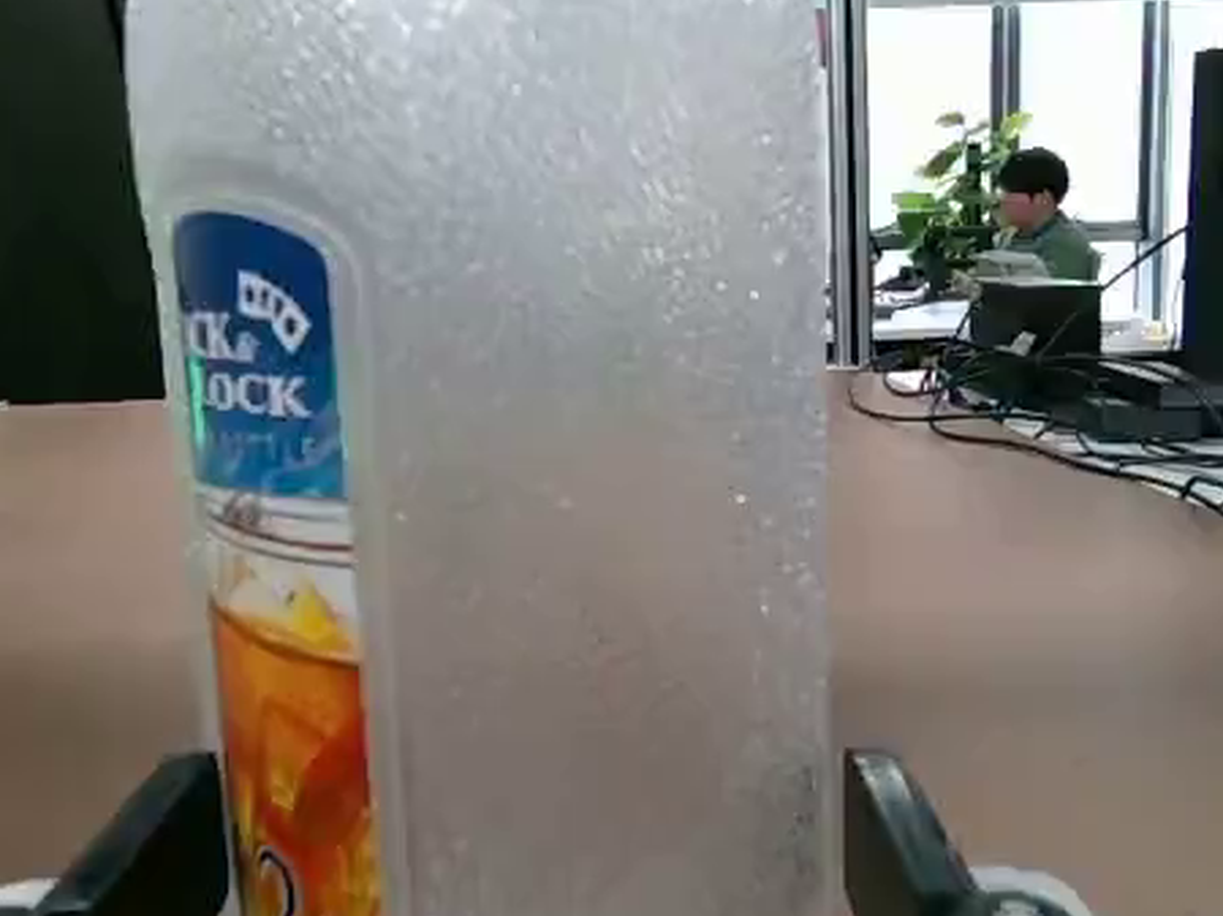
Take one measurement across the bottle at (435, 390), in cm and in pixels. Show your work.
Real span ~ 7.9 cm
Opposite edges: (169, 397), (818, 380)
Apparent span = sqrt((818 - 169)**2 + (397 - 380)**2) = 649 px
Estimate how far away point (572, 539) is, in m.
0.12
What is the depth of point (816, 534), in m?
0.14
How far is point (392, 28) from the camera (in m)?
0.10
